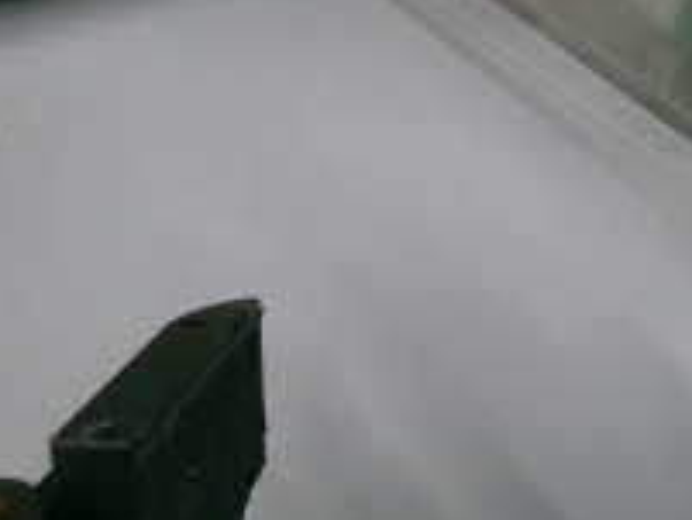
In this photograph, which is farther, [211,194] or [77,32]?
[77,32]

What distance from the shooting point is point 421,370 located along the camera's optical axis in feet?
0.48

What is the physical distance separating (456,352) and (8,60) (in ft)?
0.48

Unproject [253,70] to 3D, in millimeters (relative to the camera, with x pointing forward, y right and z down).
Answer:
(210, -24, -51)

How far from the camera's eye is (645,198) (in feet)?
0.58

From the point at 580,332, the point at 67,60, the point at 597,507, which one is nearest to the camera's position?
the point at 597,507

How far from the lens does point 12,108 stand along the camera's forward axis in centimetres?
19.9

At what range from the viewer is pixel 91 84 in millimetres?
206

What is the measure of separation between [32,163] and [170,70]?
45mm

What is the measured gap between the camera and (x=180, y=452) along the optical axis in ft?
0.23

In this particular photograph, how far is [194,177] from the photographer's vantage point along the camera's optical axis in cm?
18.3

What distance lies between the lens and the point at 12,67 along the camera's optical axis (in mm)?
210

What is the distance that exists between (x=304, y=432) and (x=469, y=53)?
12.7 cm

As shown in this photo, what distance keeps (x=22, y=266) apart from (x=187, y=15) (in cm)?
9.7

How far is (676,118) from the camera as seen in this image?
0.648 feet

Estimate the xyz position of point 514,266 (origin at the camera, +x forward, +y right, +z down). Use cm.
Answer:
(16.4, 3.8, 0.2)

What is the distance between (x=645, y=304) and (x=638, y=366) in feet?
0.06

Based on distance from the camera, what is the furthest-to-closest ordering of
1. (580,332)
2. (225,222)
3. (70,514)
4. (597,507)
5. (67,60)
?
(67,60) > (225,222) > (580,332) > (597,507) > (70,514)

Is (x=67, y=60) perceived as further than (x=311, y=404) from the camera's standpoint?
Yes

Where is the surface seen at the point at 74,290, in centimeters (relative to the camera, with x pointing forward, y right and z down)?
(16.1, -5.5, 0.7)

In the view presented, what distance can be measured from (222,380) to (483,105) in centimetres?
14.1

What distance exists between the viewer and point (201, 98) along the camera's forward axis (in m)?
0.20

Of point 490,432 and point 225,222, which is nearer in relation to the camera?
point 490,432
